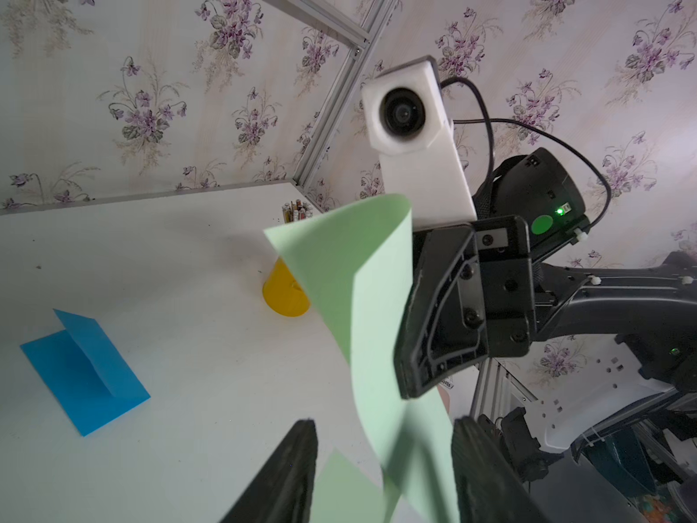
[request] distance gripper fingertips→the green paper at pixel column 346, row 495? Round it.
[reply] 39 cm
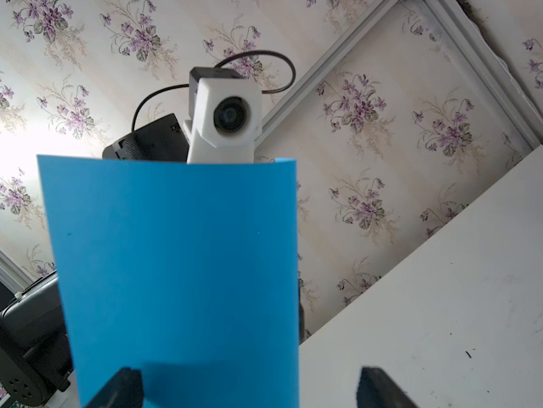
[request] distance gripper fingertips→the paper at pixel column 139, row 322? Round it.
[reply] 4 cm
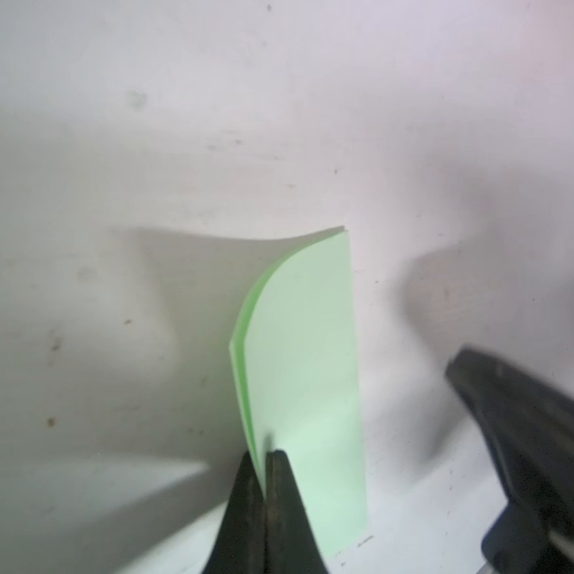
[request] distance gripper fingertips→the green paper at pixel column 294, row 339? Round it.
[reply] 4 cm
